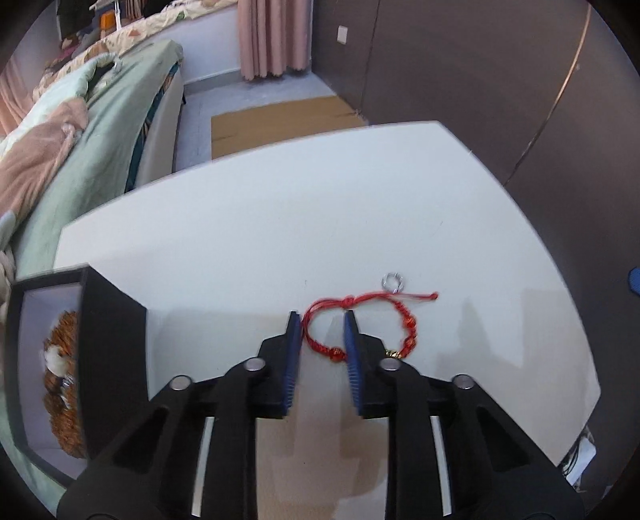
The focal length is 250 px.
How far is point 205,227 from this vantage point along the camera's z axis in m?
0.160

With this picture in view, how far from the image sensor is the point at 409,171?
197mm

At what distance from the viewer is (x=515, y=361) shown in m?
0.120

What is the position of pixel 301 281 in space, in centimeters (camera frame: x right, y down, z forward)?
(-1.1, 1.4, 14.6)

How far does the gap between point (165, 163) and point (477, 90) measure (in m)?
0.908

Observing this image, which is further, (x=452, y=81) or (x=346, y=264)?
(x=452, y=81)

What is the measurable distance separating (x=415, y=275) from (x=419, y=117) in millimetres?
760

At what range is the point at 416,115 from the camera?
2.245 ft

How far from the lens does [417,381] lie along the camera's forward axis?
0.068 meters

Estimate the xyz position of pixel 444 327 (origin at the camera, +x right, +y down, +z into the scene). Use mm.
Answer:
(77, 43, 134)

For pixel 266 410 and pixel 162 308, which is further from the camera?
pixel 162 308

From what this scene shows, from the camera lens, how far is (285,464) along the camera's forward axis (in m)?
0.094

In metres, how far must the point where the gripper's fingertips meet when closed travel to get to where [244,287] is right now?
0.049

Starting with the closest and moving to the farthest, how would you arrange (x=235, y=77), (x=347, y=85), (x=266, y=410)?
(x=266, y=410), (x=347, y=85), (x=235, y=77)

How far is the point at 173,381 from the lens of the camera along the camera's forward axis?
0.216 ft

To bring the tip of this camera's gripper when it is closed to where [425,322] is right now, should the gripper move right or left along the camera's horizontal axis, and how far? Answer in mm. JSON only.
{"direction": "right", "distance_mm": 64}

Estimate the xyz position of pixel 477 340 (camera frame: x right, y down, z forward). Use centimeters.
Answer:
(10.2, 5.4, 12.9)

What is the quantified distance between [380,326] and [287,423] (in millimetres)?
75

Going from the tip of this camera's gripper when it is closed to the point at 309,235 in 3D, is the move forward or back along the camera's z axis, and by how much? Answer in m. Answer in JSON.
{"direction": "forward", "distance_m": 0.031}

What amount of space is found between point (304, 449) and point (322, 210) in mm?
151

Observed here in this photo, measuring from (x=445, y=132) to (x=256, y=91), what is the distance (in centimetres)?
132.7

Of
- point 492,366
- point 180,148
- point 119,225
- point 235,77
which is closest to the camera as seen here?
point 492,366

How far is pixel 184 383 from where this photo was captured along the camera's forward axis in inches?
2.58

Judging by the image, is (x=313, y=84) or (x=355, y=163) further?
(x=313, y=84)

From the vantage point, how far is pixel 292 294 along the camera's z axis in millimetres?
142

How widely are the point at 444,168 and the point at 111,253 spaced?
0.302m

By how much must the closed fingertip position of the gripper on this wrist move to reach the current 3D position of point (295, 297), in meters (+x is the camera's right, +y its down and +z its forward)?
(-0.014, -0.012, 0.010)
